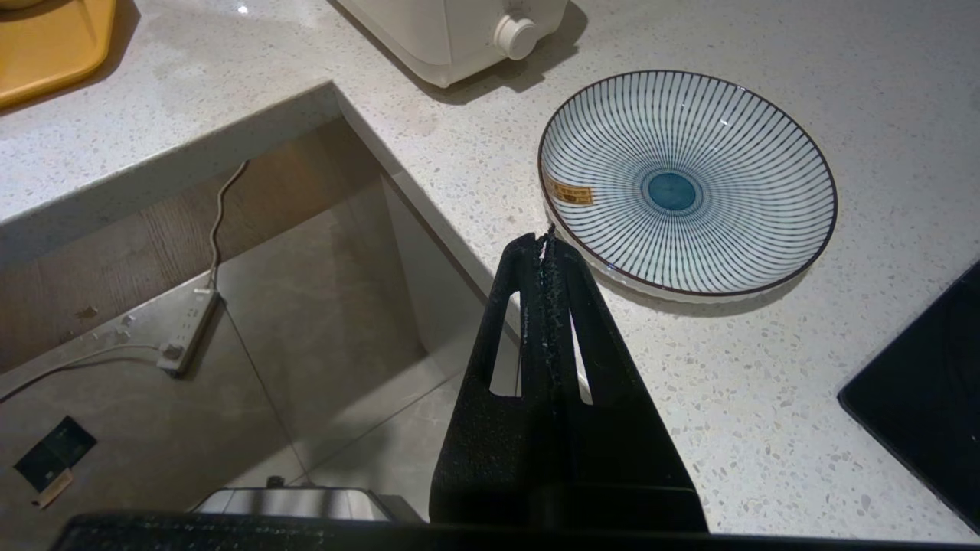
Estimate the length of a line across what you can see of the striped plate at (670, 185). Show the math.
True span ~ 18.3 cm
Edge pixels: (542, 185), (834, 185)
Span in the image = 834 - 542 = 292 px
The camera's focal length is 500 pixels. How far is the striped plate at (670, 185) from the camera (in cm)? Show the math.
Distance from the camera = focal length * true span / span in the image = 500 * 18.3 / 292 = 31.3 cm
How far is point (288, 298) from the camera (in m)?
1.286
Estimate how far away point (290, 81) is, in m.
0.402
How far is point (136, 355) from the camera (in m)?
1.206
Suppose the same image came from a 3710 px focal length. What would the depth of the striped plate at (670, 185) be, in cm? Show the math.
Distance from the camera = focal length * true span / span in the image = 3710 * 18.3 / 292 = 232.5 cm
